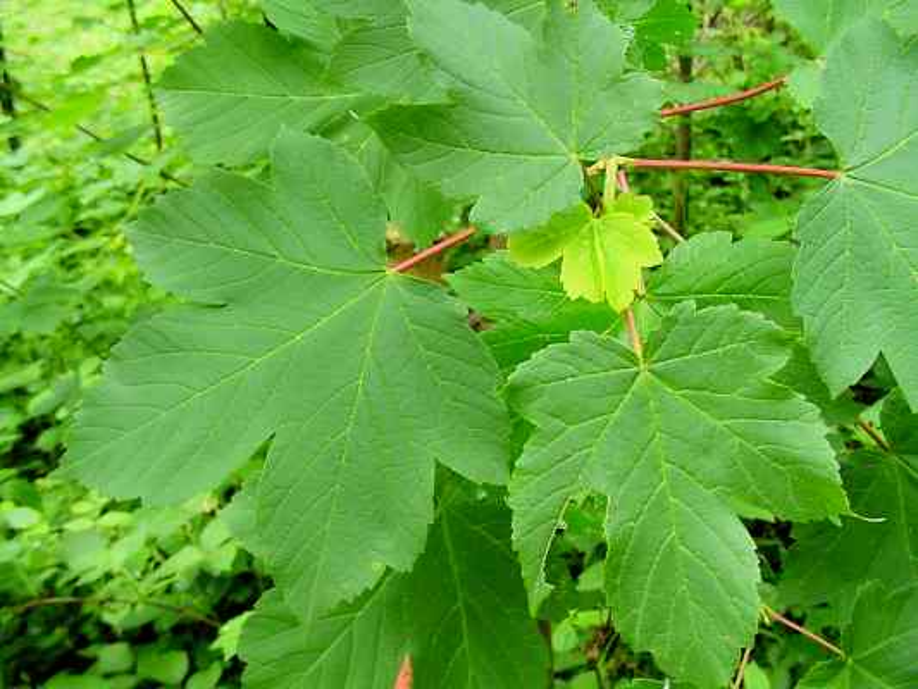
Estimate the true distance between the red leaf stalk at x=724, y=99 and the twig at x=117, y=602.
(1) 14.2 cm
(2) 56.3 cm
(3) 112.0 cm
(4) 28.3 cm
2
Quick one: depth of the twig at x=117, y=602?
(1) 182.4 cm
(2) 84.2 cm
2
What's the range from the camera to the surface at x=262, y=398?
(1) 38.6 cm
(2) 112.2 cm
(3) 65.8 cm
1
Report the depth value at the surface at x=271, y=378.
(1) 38.7 cm
(2) 117.7 cm
(3) 67.5 cm
(4) 22.2 cm
1
For this photo, is the sycamore maple leaf at x=293, y=374 or the red leaf stalk at x=724, y=99 closer to the camera?
(1) the sycamore maple leaf
(2) the red leaf stalk
1
For this image, determine the depth of the surface at x=409, y=293.
(1) 18.3 cm
(2) 39.6 cm
(3) 8.4 cm
2
distance camera the surface at x=374, y=286
(1) 24.6 cm
(2) 39.9 cm
(3) 64.7 cm
2
